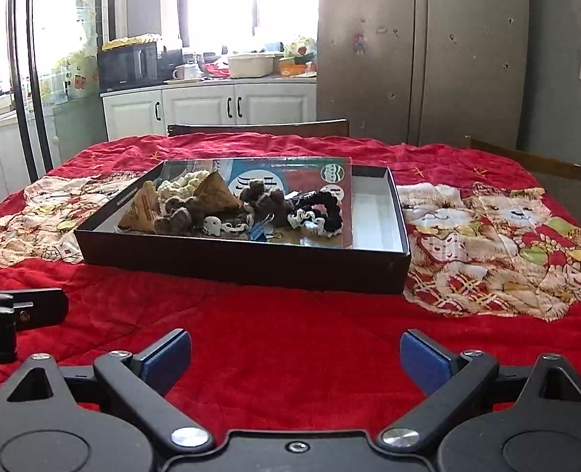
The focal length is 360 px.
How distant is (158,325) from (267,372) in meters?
0.098

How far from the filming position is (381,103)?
1.377 meters

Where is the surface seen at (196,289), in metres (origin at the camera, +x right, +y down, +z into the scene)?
(-0.081, 0.045, 0.299)

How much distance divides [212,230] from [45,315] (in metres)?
0.226

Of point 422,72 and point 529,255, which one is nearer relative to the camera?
point 529,255

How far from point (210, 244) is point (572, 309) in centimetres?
33.3

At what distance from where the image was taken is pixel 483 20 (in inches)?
43.80

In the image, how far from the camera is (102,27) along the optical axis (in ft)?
6.205

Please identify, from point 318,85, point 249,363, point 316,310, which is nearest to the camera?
point 249,363

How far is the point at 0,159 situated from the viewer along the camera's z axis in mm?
2048

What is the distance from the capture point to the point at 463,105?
130.4cm

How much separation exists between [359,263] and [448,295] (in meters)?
0.088

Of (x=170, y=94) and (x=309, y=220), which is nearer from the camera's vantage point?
(x=309, y=220)

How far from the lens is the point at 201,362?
22.8cm

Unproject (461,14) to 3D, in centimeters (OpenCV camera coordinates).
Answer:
(67.9, -89.7, 112.1)

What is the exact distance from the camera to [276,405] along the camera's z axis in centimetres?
20.0

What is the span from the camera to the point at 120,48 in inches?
69.51

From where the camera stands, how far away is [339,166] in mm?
450

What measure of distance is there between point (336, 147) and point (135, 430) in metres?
0.625

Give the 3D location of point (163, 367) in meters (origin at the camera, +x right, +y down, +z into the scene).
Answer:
(-0.038, 0.039, 0.099)

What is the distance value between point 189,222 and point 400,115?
4.191 feet

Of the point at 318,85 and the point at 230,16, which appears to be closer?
the point at 318,85

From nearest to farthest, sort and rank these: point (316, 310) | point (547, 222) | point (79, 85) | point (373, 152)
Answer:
point (316, 310) → point (547, 222) → point (373, 152) → point (79, 85)
